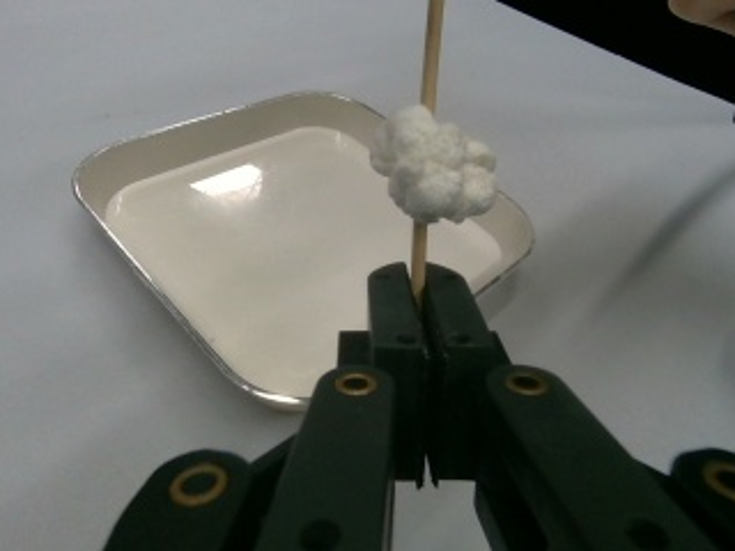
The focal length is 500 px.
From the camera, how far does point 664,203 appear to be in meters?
0.286

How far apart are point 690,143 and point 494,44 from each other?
176 millimetres

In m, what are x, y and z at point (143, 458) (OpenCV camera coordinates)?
(-0.063, 0.052, 0.139)

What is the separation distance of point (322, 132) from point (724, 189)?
0.250 m

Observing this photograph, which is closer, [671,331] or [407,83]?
[671,331]

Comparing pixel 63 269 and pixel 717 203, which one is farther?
pixel 717 203

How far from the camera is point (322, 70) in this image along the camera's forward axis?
336 millimetres

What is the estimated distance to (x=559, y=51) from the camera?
0.446m

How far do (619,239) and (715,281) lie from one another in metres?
0.048

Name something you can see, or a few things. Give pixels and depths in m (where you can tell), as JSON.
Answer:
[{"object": "wooden skewer", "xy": [430, 70]}, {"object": "tray", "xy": [161, 212], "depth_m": 0.208}]

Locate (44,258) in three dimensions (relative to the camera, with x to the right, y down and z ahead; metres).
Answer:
(-0.120, -0.006, 0.183)

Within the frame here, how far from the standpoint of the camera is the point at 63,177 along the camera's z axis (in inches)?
8.47

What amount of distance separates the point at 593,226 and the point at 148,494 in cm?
25.3

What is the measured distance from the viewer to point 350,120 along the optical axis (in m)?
0.270

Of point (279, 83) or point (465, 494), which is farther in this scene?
point (279, 83)

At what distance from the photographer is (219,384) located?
159 mm

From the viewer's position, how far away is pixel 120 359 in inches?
6.28

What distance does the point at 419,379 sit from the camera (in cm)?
8.0
